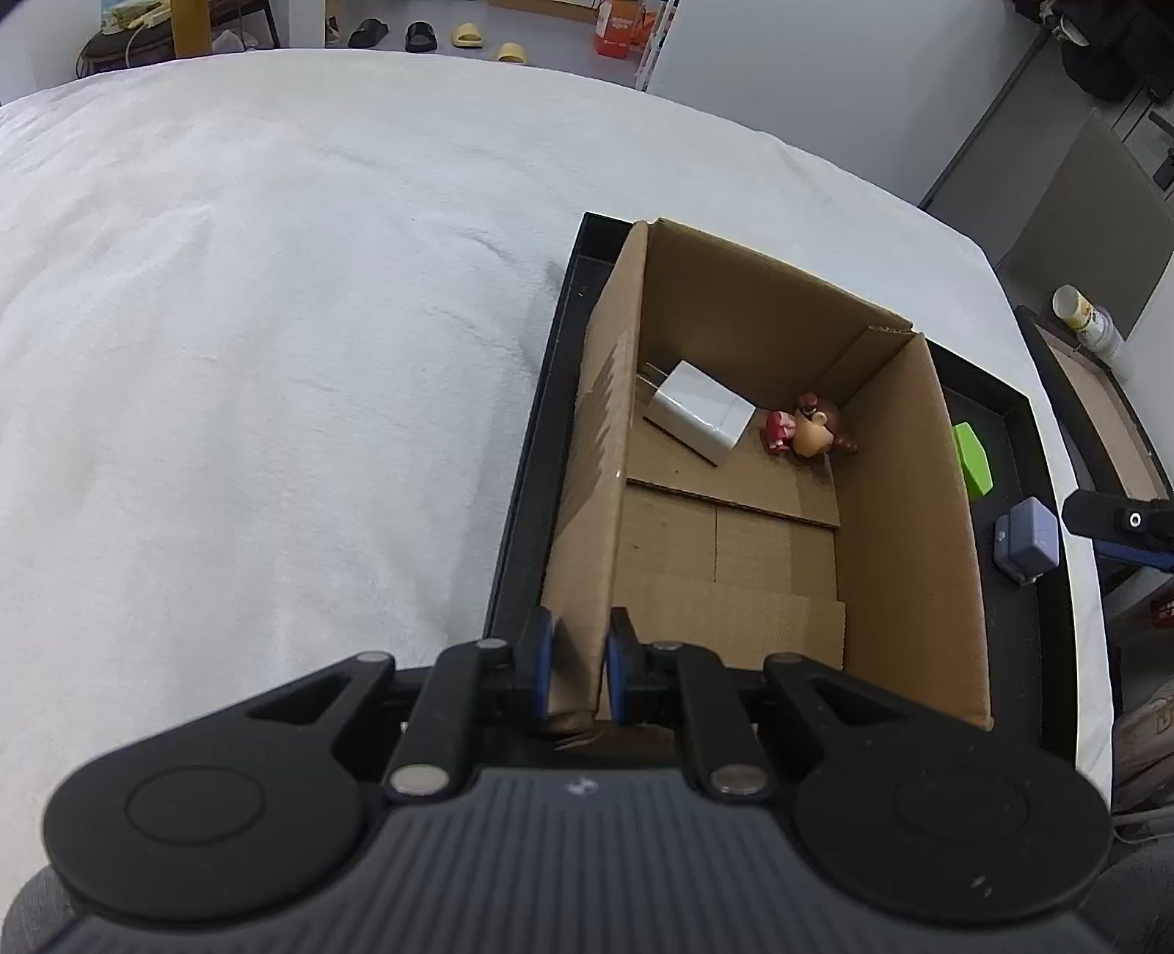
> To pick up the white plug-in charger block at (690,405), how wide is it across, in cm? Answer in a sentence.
Side to side, the width of the white plug-in charger block at (690,405) is about 4.6 cm.
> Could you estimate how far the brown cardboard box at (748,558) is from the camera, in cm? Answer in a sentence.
The camera sees the brown cardboard box at (748,558) at a depth of 25.5 cm.
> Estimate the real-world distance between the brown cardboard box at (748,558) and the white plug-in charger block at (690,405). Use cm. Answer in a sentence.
The distance of the brown cardboard box at (748,558) from the white plug-in charger block at (690,405) is about 7.9 cm.
